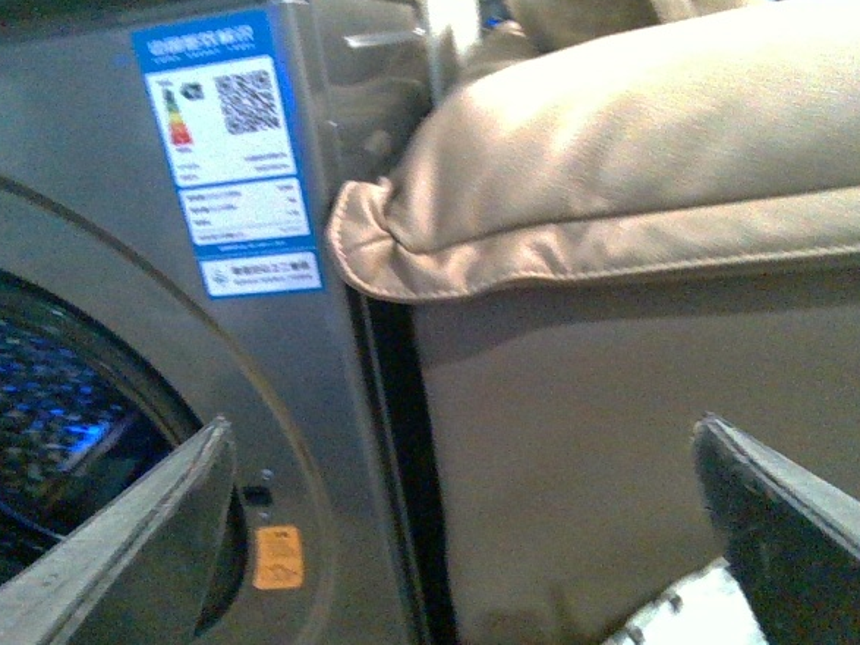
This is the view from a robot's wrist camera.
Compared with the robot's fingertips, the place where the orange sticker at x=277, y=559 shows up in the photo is lower.
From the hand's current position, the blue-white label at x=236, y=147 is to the left.
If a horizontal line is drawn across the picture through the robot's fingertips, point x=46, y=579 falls below it.
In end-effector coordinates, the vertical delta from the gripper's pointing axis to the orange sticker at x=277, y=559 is 288 mm down.
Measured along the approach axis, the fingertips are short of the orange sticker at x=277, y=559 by 183 mm.
